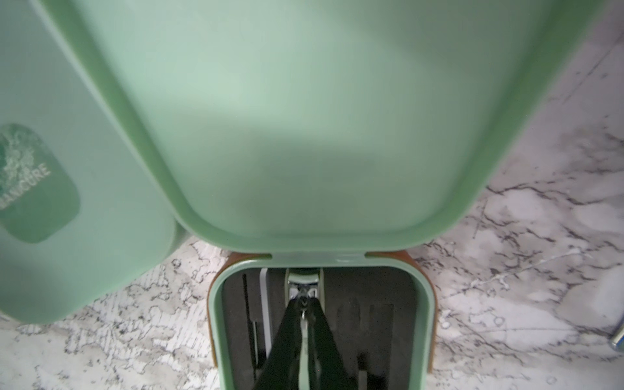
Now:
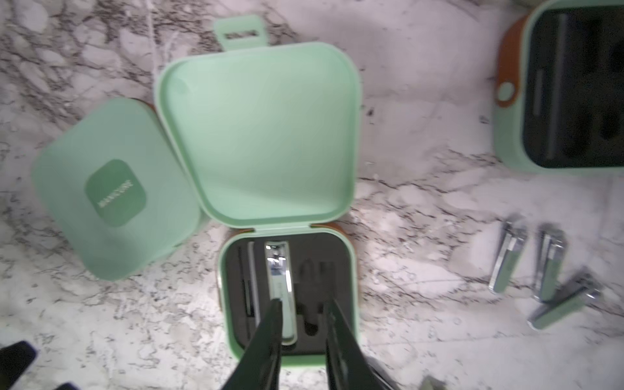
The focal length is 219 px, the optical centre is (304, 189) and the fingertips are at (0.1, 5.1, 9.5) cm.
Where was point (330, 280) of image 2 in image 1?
[383, 328]
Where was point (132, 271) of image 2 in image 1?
[64, 314]
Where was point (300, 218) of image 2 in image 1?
[347, 243]
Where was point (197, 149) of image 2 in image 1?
[160, 117]
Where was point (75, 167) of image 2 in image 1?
out of view
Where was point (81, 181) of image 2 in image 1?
out of view
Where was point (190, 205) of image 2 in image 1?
[158, 212]
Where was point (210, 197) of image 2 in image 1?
[191, 199]
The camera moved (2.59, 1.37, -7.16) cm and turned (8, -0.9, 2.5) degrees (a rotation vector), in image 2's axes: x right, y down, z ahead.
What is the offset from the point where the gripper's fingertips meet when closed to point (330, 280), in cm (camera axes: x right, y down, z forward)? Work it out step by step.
Match in image 1: (383, 328)
Lens distortion: small
Corrected for the turn = (383, 328) rotated by (-8, 0.9, -2.5) degrees = (403, 372)
Parallax in y = 372 - 280 = 92 px
Pixels from centre = 372 - 189 = 183 px
Depth = (focal length * move down - pixels from centre * move ahead) / parallax = (219 * 1.37 - 183 * (-7.16)) / 92 = (300.03 - (-1310.28)) / 92 = 1610.31 / 92 = 17.5 cm
Right of the camera ≈ 2.1 cm
Down from the camera ≈ 6.8 cm
From the fingertips = (right, down, depth) - fingertips = (2.1, 6.8, 17.5) - (0.1, 5.1, 9.5) = (2.0, 1.7, 8.0) cm
Between the fingers? no
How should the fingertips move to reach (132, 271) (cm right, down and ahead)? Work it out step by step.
Match in image 1: (64, 314)
Lens distortion: small
Corrected for the turn = (64, 314) rotated by (-8, 0.9, -2.5) degrees = (55, 367)
Parallax in y = 367 - 271 = 96 px
Pixels from centre = 367 - 189 = 178 px
Depth = (focal length * move down - pixels from centre * move ahead) / parallax = (219 * 1.37 - 178 * (-7.16)) / 96 = (300.03 - (-1274.48)) / 96 = 1574.51 / 96 = 16.4 cm
Right of the camera ≈ -12.9 cm
Down from the camera ≈ 5.7 cm
From the fingertips = (right, down, depth) - fingertips = (-12.9, 5.7, 16.4) - (0.1, 5.1, 9.5) = (-13.0, 0.6, 6.9) cm
Between the fingers? no
